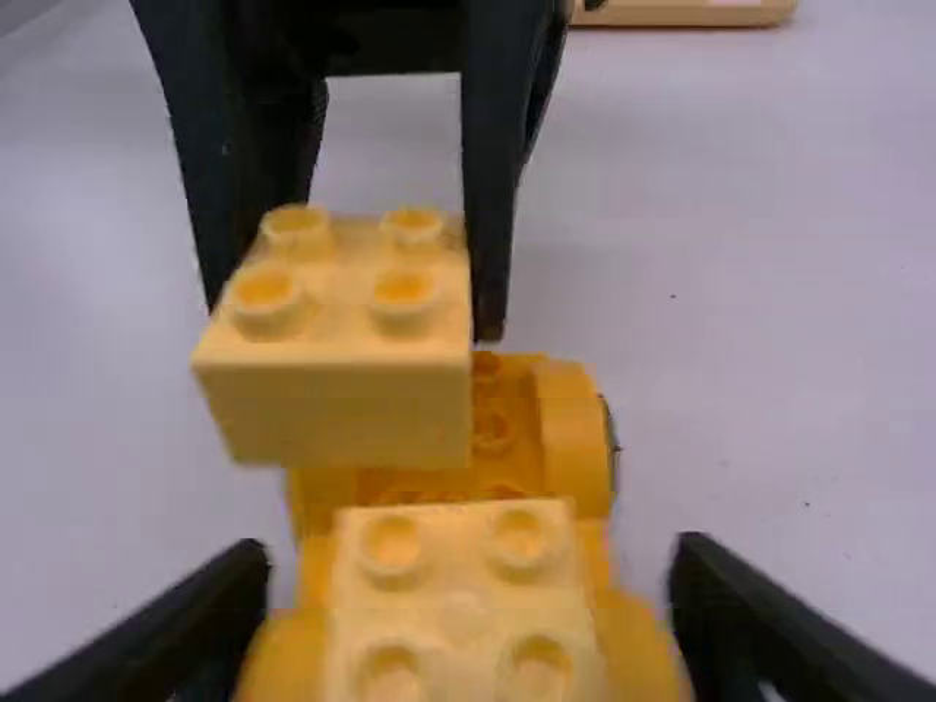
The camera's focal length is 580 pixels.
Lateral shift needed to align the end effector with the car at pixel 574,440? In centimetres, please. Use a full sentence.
To be in line with the car at pixel 574,440, the fingertips should slide 1.7 centimetres right.
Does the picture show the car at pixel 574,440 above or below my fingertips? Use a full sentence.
In the picture, the car at pixel 574,440 is above the fingertips.
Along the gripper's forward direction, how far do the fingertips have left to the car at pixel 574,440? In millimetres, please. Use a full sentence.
For the fingertips to be even with the car at pixel 574,440, the arm must advance 10 millimetres.
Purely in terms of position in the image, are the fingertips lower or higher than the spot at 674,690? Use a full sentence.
In the image, the fingertips appear higher than the spot at 674,690.
